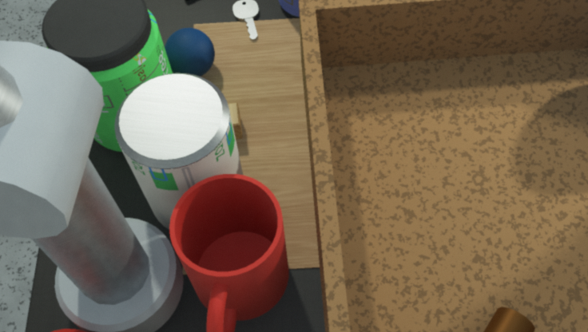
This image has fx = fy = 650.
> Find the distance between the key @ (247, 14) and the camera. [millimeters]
Approx. 599 millimetres
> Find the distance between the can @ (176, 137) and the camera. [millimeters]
Approx. 406 millimetres
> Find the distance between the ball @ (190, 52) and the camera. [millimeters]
Approx. 534 millimetres
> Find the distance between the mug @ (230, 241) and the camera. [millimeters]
Approx. 485 millimetres
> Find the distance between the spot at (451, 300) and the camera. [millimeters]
Approx. 457 millimetres
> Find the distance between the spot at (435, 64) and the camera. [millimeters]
Approx. 563 millimetres
